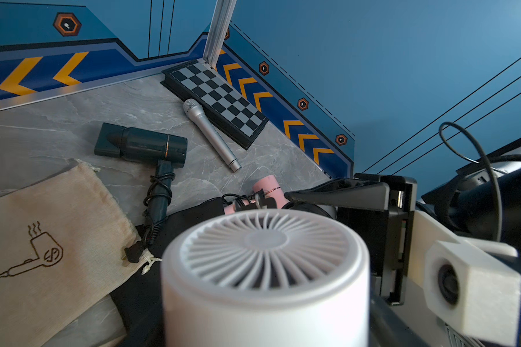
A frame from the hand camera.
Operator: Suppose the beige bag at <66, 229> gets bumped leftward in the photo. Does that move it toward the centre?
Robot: No
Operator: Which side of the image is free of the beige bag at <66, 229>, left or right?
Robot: Right
